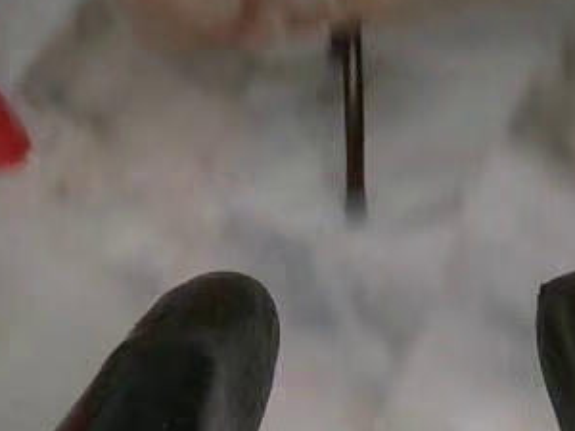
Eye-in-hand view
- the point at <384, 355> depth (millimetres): 811
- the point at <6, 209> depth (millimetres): 966
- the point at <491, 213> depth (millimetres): 891
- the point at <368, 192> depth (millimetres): 928
